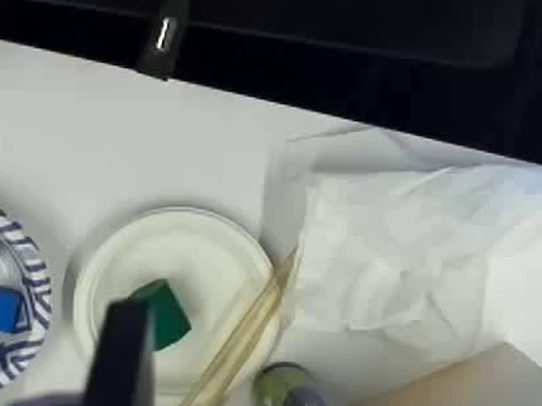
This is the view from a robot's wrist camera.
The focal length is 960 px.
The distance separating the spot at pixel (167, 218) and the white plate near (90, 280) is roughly 0.073 m.
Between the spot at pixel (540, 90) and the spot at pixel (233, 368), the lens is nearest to the spot at pixel (233, 368).
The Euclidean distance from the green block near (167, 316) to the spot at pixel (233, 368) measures 0.080 m.
